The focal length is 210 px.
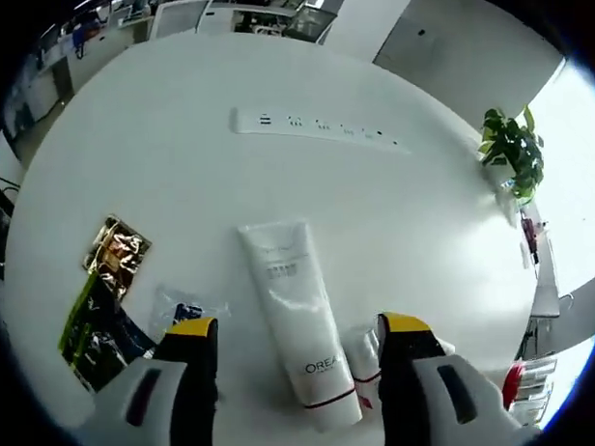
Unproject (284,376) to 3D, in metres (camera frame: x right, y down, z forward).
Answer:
(-0.011, 0.121, 0.127)

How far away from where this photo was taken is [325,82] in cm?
35.5

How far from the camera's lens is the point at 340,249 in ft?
0.626

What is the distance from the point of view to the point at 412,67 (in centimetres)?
188.6

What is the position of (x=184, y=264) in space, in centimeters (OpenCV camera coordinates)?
(-9.1, 3.4, 14.5)

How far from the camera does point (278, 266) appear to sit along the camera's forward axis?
156 millimetres

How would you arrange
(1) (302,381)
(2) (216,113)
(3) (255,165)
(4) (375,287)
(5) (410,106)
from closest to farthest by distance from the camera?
(1) (302,381)
(4) (375,287)
(3) (255,165)
(2) (216,113)
(5) (410,106)

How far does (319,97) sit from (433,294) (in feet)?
1.165

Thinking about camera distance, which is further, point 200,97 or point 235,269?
point 200,97

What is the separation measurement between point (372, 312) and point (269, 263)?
0.108 m

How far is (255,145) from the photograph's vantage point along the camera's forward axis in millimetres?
219

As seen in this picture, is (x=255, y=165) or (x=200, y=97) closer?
(x=255, y=165)

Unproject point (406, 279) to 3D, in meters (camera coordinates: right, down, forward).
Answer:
(0.121, 0.063, 0.198)

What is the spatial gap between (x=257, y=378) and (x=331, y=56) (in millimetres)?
770

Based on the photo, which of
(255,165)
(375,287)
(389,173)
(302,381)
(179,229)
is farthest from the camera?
(389,173)

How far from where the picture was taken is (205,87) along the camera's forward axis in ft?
0.824

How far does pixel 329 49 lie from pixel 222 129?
65.1 cm

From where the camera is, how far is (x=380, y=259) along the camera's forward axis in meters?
0.199

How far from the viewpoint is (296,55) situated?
1.343 ft

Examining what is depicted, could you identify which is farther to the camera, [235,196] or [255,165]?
[255,165]

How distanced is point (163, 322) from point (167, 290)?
0.090 feet

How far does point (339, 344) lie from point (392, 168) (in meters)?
0.253

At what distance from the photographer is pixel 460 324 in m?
0.192
